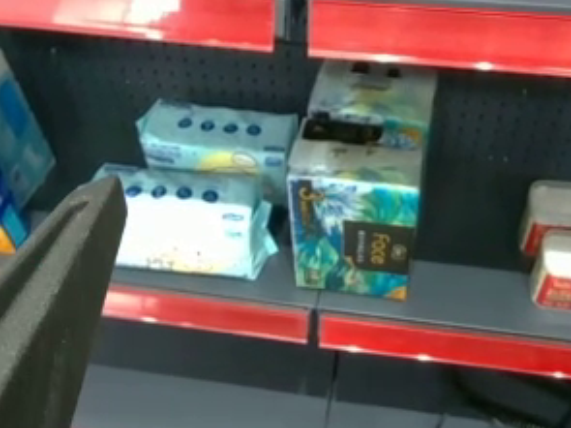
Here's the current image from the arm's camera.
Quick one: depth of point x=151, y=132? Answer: 79 cm from the camera.
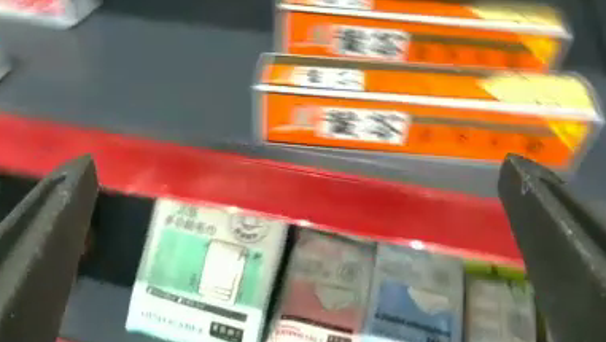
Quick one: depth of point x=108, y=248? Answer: 77 cm from the camera.
